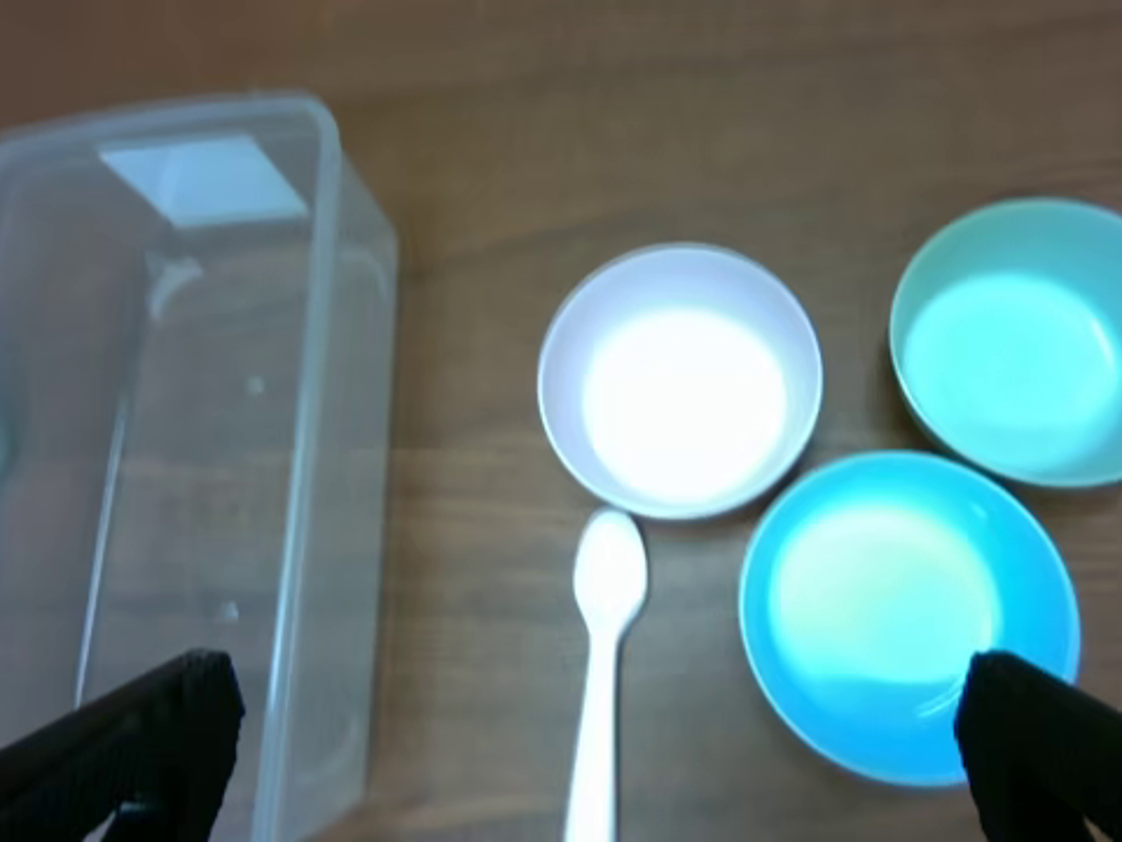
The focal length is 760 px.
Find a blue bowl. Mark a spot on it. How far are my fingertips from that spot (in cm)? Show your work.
Where the fingertips would meet: pixel (585, 696), depth ≈ 9.5 cm
Blue bowl: pixel (903, 576), depth ≈ 32.3 cm
Ahead = object depth − fingertip depth = 32.3 − 9.5 = 22.8 cm
Right of the fingertips ≈ 13.5 cm
Down from the fingertips ≈ 3.3 cm
Total distance = √(ahead² + right² + down²) = √(22.8² + 13.5² + 3.3²) = 26.7 cm
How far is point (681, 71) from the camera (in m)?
0.425
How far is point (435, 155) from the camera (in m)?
0.441
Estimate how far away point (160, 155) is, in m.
0.358
